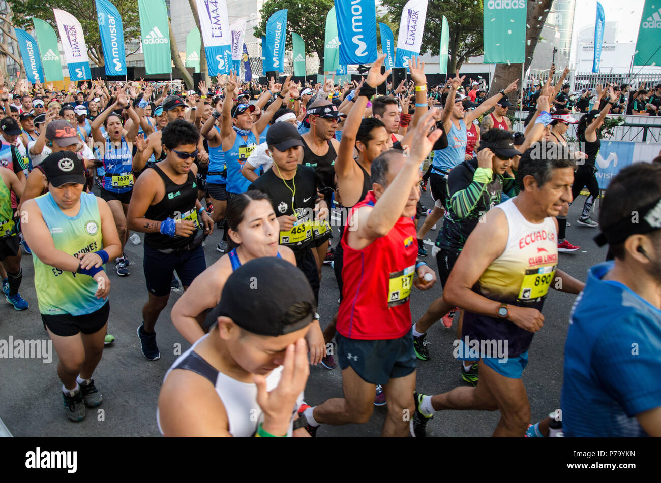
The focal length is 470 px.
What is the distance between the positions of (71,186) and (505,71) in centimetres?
1255

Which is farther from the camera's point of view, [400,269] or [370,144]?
[370,144]

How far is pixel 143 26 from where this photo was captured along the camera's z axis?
48.9 ft

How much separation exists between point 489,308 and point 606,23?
64436 mm

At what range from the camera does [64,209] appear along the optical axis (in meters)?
3.49

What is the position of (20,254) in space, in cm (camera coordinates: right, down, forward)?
(-368, 16, 559)

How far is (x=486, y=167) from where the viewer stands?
12.7ft

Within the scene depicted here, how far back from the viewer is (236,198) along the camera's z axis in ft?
9.39

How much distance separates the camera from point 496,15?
9523 mm

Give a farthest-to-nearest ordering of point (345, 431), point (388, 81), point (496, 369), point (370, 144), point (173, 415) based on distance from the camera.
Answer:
1. point (388, 81)
2. point (370, 144)
3. point (345, 431)
4. point (496, 369)
5. point (173, 415)

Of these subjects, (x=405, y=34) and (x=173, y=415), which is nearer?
(x=173, y=415)

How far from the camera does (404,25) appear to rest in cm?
1138

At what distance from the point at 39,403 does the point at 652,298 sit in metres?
4.45

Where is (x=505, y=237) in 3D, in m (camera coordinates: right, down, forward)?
(0.97, -0.02, 2.63)

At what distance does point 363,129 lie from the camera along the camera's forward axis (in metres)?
4.18

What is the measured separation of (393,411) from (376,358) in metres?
0.33

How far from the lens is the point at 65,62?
233ft

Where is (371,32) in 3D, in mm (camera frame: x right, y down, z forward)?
(828, -4186, 9438)

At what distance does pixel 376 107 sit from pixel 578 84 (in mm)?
26967

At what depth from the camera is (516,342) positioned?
270 cm

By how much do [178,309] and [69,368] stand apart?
60.8 inches

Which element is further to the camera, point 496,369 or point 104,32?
point 104,32

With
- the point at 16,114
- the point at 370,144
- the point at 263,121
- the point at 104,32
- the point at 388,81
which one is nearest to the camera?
the point at 370,144
